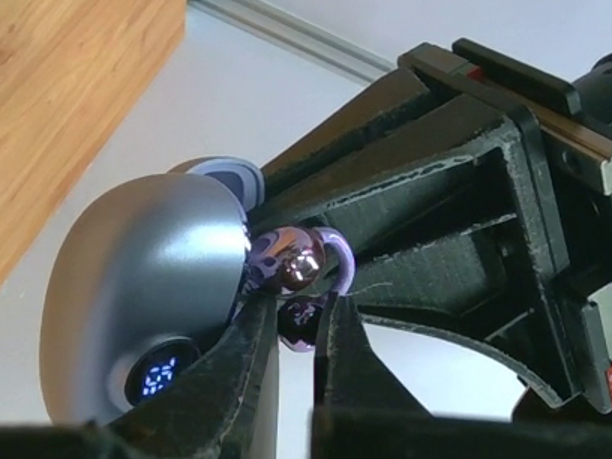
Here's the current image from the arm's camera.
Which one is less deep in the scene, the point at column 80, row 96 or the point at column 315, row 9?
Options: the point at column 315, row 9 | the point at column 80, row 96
the point at column 80, row 96
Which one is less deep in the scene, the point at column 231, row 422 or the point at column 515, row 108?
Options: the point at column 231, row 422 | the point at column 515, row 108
the point at column 231, row 422
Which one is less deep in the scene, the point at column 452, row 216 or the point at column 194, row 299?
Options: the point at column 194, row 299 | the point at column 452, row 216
the point at column 194, row 299
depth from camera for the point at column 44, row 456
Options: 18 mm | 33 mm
33 mm
